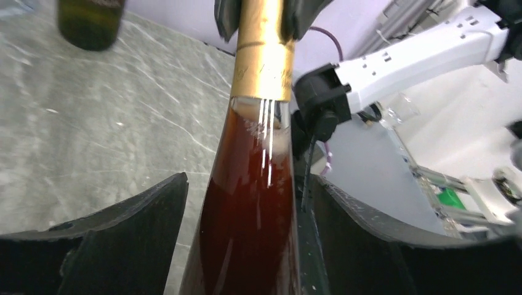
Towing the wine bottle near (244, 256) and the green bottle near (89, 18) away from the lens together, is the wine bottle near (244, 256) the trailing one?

yes

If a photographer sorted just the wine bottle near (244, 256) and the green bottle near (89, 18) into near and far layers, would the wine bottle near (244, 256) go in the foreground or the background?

the foreground

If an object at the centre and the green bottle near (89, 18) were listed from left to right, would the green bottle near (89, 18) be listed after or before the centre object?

before

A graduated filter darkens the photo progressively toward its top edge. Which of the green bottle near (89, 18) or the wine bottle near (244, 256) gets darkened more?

the green bottle

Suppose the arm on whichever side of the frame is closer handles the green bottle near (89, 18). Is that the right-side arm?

no

